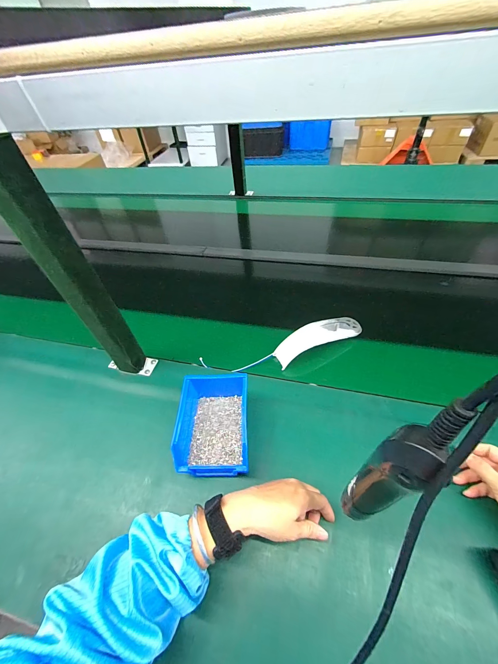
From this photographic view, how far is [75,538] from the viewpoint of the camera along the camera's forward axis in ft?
1.214

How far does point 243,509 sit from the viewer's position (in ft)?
1.008

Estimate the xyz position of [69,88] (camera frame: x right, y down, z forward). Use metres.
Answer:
(-0.167, -0.226, 0.246)

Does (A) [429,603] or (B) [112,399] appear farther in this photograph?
(B) [112,399]

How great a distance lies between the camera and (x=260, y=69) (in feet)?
0.759

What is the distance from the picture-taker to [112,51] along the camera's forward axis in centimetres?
21.5

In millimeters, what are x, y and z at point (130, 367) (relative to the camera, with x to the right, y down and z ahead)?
(-231, 70, 520)

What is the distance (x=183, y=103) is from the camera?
246 mm

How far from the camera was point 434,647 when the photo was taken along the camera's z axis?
284mm

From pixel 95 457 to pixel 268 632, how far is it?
1.112ft

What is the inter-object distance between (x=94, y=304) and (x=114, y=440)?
23.4cm

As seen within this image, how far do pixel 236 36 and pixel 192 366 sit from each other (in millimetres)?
476

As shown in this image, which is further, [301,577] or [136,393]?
[136,393]

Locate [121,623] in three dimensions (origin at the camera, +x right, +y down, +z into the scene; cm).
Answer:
(-12.2, 28.0, 25.4)

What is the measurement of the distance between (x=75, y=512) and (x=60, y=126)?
1.625 feet

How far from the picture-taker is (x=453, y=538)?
337mm

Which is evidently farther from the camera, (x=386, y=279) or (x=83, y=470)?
(x=386, y=279)

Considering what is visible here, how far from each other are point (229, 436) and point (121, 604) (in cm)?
21.7

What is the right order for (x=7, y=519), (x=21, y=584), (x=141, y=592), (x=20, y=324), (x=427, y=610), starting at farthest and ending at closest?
(x=20, y=324) > (x=7, y=519) > (x=21, y=584) > (x=427, y=610) > (x=141, y=592)

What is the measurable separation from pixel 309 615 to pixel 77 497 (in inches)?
13.93

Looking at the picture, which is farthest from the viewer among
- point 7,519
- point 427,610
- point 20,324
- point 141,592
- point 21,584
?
point 20,324

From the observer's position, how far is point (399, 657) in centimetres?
28.5

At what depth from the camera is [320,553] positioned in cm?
34.1
